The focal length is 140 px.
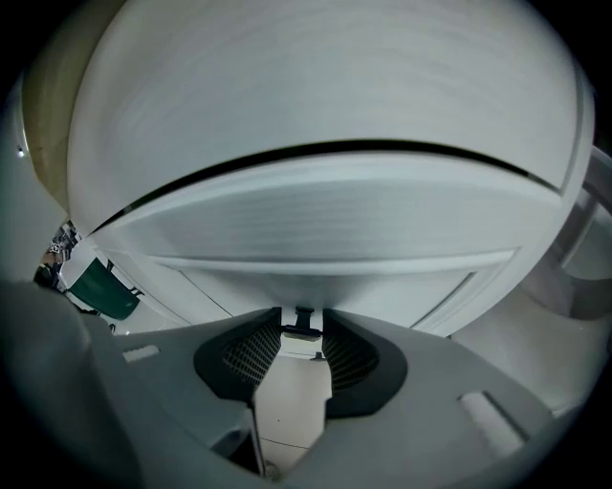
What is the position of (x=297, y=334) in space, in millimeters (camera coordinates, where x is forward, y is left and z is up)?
(103, 5, -76)

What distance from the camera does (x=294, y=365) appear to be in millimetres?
427

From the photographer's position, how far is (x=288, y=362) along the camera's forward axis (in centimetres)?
43.5

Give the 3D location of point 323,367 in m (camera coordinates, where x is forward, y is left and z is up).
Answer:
(0.413, -0.068, -0.454)

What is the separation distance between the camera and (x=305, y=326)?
10.7 centimetres

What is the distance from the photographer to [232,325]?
70 millimetres

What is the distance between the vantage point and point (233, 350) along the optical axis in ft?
0.18

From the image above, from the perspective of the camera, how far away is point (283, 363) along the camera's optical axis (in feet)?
1.42

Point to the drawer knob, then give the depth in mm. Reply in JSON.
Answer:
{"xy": [302, 327], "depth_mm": 106}

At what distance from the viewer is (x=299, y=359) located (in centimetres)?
43.9

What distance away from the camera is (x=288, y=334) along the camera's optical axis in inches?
4.11
